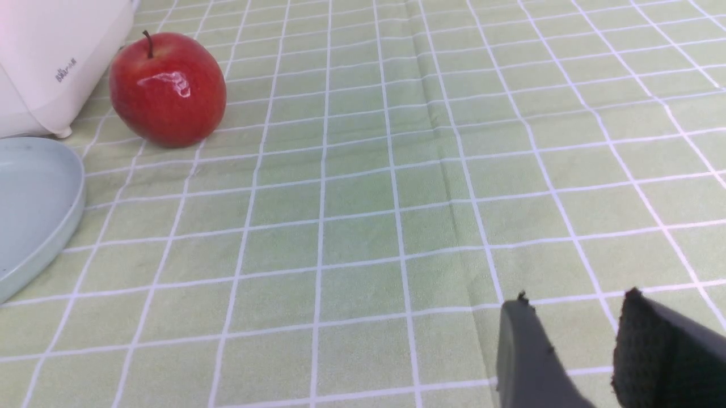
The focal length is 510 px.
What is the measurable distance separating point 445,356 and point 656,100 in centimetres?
25.6

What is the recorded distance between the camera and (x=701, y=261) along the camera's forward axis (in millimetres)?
265

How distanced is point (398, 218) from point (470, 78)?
0.17m

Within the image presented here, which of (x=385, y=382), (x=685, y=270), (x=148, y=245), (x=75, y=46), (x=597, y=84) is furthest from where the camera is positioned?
(x=75, y=46)

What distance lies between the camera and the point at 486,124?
1.225ft

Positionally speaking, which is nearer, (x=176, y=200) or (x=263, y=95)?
(x=176, y=200)

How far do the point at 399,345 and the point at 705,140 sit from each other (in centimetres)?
24.2

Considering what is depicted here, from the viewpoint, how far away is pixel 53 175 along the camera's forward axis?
385 millimetres

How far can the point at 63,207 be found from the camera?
0.36 m

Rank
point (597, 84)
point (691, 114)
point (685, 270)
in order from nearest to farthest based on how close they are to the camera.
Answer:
1. point (685, 270)
2. point (691, 114)
3. point (597, 84)

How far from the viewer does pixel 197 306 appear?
0.29m

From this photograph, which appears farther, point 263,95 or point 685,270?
point 263,95

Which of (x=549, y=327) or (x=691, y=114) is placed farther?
(x=691, y=114)

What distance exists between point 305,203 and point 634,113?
0.24 m

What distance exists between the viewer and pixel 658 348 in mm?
90

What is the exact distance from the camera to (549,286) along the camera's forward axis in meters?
0.27

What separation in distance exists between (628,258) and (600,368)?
0.07 metres

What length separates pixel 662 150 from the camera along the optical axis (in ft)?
1.08

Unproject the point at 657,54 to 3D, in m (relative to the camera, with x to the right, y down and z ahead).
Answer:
(0.227, -0.127, 0.413)

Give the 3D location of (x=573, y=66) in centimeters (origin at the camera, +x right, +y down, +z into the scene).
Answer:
(16.0, -11.8, 41.5)

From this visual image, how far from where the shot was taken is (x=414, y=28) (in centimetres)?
50.1

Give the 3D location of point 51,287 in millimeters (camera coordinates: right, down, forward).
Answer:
(-193, 44, 309)

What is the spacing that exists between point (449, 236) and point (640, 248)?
101mm
